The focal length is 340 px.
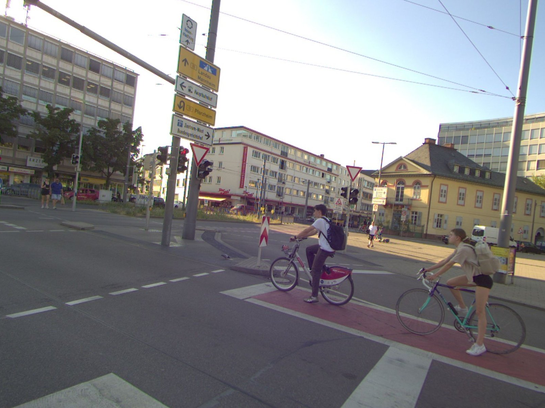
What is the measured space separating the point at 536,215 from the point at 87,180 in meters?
69.5

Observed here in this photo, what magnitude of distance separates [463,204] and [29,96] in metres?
60.5

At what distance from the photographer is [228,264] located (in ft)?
29.8

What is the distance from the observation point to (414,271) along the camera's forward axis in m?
13.0

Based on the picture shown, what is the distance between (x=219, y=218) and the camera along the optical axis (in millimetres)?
31389

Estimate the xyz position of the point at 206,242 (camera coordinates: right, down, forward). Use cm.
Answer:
(-263, 151, 1347)

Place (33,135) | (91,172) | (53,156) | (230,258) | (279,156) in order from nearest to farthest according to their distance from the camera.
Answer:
(230,258) < (33,135) < (53,156) < (91,172) < (279,156)

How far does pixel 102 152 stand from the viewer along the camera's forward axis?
4392 cm

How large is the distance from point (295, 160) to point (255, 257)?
67.8 m

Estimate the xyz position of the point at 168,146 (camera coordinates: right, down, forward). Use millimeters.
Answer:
(-3477, -1853, 11346)

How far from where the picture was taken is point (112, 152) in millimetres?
45151

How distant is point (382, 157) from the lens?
31.6 metres

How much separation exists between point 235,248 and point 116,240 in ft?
14.0

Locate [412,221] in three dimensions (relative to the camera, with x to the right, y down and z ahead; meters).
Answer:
(20.88, 2.52, 49.78)

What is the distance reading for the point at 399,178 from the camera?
51.4 meters

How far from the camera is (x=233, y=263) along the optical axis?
9.30 meters

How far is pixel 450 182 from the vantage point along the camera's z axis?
4851 centimetres

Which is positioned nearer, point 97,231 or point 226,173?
point 97,231

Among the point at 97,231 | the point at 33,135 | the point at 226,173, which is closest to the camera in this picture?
the point at 97,231

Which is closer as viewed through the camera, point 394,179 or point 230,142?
point 394,179

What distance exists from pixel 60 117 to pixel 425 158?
164 feet

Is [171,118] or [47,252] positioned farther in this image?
[171,118]

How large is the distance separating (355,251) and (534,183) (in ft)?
202
